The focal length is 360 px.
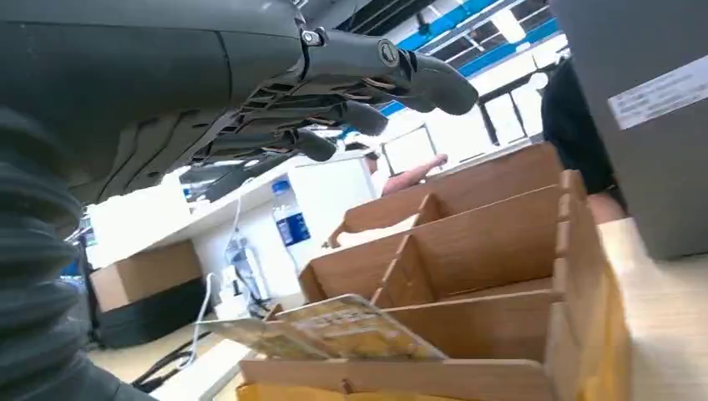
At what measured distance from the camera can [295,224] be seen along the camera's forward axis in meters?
0.65

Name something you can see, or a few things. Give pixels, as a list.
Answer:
- cards (326,328)
